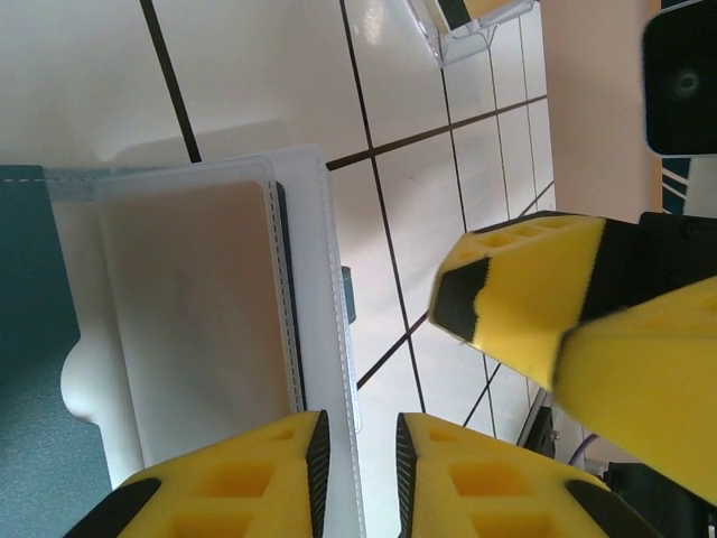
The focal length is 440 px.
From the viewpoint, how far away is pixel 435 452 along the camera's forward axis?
71mm

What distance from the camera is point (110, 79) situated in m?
0.116

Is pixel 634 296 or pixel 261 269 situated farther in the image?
pixel 634 296

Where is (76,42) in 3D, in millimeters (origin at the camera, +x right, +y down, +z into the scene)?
(-70, -58, 110)

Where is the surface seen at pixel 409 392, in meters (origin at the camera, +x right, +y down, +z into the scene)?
(0.030, 0.068, 0.249)

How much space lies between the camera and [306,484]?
0.069 meters

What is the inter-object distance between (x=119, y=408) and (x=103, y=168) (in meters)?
0.062

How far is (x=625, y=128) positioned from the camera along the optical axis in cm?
53.6

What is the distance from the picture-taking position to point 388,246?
230 millimetres

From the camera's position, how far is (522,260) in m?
0.122

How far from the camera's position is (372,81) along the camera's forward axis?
217 millimetres

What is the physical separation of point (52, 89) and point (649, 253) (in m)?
0.175

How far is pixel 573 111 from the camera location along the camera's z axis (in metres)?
0.554

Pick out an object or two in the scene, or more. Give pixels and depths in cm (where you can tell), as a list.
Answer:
- half-round notch (76, 387): 10.5 cm
- clear sleeve (325, 336)
- teal cover (28, 336): 9.6 cm

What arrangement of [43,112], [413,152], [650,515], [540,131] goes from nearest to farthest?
1. [43,112]
2. [413,152]
3. [650,515]
4. [540,131]

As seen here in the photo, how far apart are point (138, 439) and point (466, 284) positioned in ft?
0.316

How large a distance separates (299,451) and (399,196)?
185mm

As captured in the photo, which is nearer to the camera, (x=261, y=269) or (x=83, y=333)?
(x=261, y=269)
